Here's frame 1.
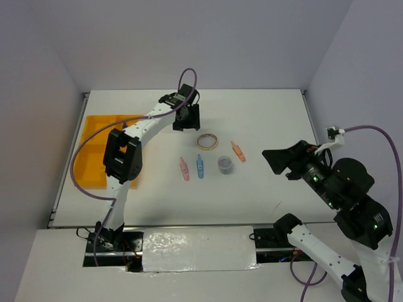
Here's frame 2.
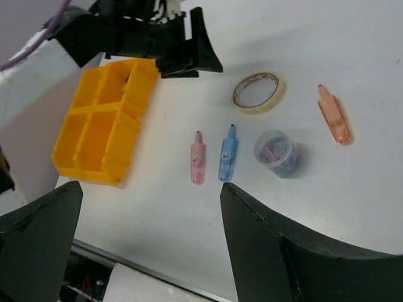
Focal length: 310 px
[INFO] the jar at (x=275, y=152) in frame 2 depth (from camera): 473 mm
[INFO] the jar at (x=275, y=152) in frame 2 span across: 71 mm
